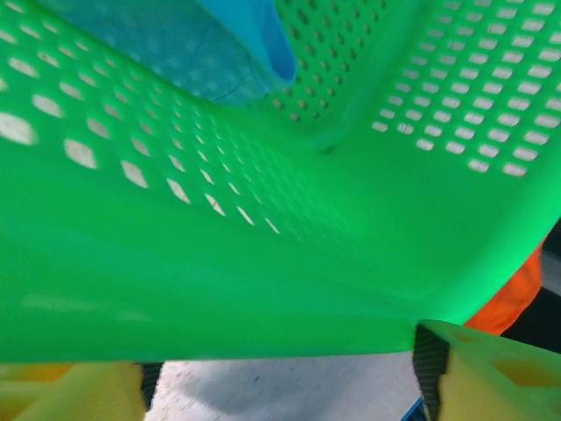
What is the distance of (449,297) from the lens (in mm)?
125

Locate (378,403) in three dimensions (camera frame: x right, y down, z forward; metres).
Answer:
(0.120, 0.238, 0.415)

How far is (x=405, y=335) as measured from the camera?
0.322 ft

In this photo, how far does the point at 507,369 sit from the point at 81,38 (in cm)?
14.8

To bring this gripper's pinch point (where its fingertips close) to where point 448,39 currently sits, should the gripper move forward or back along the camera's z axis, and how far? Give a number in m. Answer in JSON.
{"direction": "forward", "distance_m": 0.103}

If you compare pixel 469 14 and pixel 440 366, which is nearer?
pixel 440 366

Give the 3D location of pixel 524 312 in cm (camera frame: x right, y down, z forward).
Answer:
(42.3, 17.8, 58.4)

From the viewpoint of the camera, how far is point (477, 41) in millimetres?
191

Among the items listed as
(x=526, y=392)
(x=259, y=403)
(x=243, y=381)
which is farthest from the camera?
(x=259, y=403)

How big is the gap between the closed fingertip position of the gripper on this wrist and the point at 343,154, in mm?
126

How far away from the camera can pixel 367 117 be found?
20.1cm

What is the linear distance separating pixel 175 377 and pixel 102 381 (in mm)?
140

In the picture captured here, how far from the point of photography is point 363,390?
0.37 metres

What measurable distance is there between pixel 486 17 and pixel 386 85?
0.07m

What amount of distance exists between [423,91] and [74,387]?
0.21 meters

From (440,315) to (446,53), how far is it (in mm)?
155

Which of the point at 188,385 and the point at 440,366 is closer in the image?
the point at 440,366

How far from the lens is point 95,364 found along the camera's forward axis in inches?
2.52

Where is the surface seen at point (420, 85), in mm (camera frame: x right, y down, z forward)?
(81, -72, 197)

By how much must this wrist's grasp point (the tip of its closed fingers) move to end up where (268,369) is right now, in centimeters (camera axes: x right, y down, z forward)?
(-1.0, 7.9, 14.8)

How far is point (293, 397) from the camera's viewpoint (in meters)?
0.28

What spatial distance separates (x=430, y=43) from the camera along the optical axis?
19.9cm

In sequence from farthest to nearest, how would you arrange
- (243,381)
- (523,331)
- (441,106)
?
(523,331)
(243,381)
(441,106)

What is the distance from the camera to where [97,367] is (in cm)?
6.4

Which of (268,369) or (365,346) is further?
(268,369)

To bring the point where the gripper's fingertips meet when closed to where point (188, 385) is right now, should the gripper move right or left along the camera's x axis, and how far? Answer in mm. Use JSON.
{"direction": "left", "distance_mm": 55}

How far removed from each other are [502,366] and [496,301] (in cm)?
47.6
